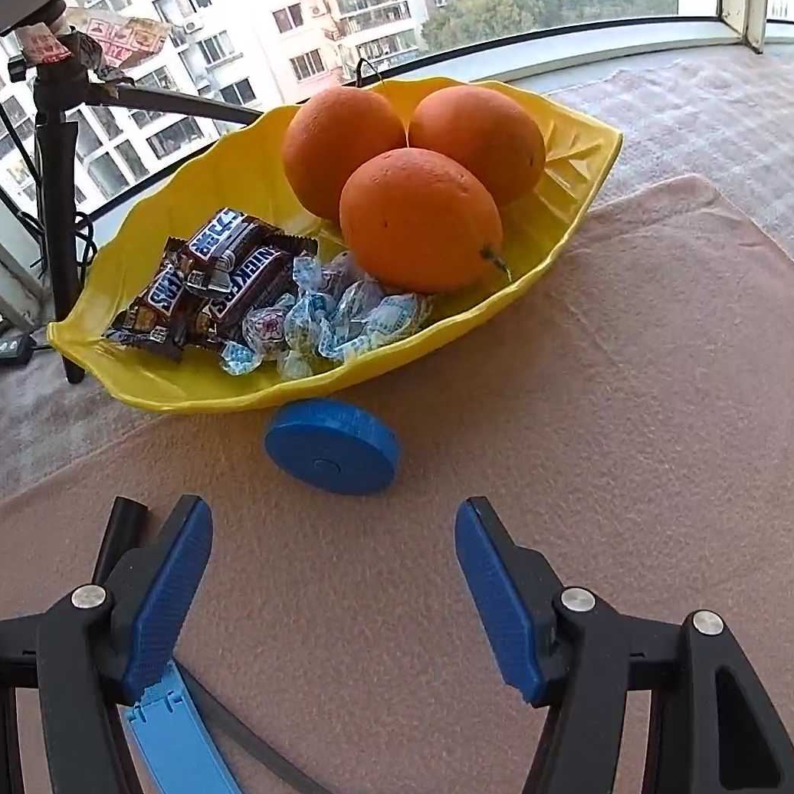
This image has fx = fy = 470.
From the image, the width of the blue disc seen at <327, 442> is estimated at 0.046 m.
